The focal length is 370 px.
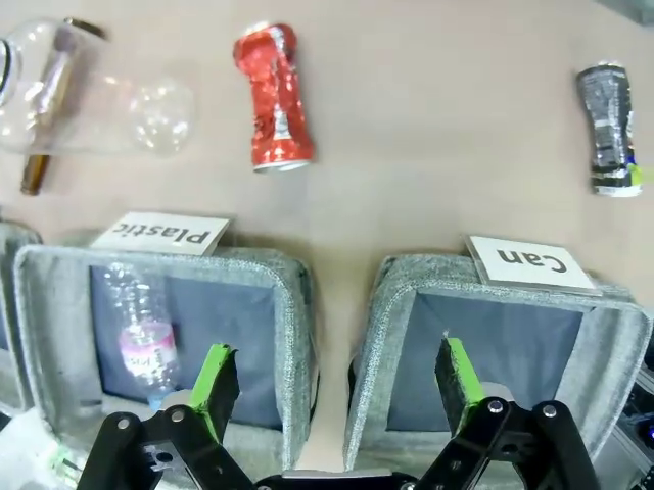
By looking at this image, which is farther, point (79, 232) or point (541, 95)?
point (79, 232)

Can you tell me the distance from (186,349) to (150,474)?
11.72 inches

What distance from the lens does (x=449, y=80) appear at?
30.3cm

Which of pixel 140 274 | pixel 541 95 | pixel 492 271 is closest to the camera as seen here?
pixel 492 271

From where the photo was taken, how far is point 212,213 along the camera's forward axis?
13.43 inches

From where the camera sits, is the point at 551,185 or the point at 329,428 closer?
the point at 551,185

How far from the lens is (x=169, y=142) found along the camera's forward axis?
0.328 metres

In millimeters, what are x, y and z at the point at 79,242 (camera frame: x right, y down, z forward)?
(-280, -12, 356)

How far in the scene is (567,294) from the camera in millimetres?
252

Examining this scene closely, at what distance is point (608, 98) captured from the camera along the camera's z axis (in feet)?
0.818

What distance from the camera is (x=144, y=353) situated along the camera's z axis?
346 mm

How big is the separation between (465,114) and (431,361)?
0.239 metres

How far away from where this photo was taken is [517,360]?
34.5 cm

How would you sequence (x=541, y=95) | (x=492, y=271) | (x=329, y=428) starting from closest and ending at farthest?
(x=492, y=271) → (x=541, y=95) → (x=329, y=428)

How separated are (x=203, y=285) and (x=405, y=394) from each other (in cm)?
23.0

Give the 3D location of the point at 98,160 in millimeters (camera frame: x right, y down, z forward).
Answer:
(-242, -98, 335)

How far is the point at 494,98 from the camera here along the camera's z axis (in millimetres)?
304

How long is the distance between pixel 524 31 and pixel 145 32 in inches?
15.14

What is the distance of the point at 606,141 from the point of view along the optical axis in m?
0.270

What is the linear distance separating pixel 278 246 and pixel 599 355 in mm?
360

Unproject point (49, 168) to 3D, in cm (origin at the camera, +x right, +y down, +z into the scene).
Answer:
(-32.2, -9.7, 33.9)

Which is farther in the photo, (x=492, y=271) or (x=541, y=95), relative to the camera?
(x=541, y=95)

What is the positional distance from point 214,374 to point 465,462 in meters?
0.081
